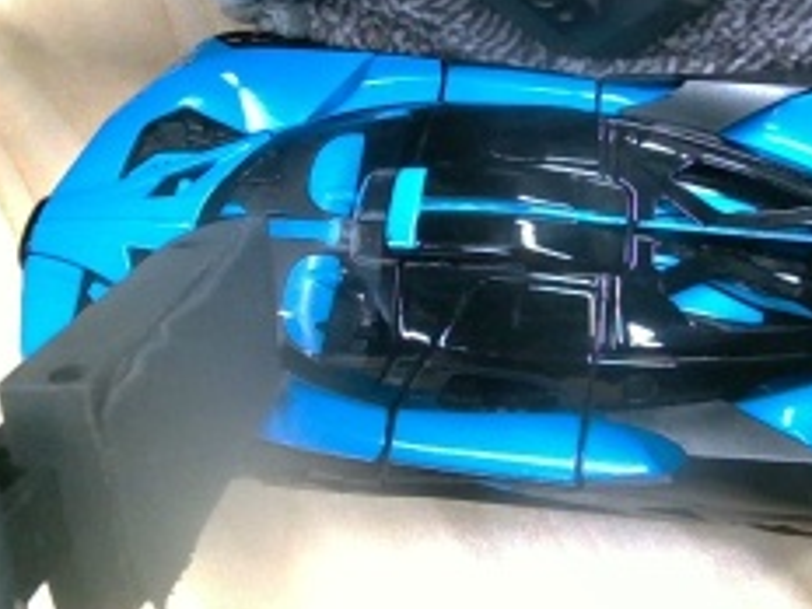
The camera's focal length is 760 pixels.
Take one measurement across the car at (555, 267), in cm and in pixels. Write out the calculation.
Actual span ≈ 6.1 cm
Edge pixels: (551, 500), (560, 73)
Span in pixels = √((560 - 551)² + (500 - 73)²) = 427 px
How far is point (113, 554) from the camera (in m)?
0.06
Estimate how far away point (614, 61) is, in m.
0.12
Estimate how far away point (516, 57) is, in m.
0.12
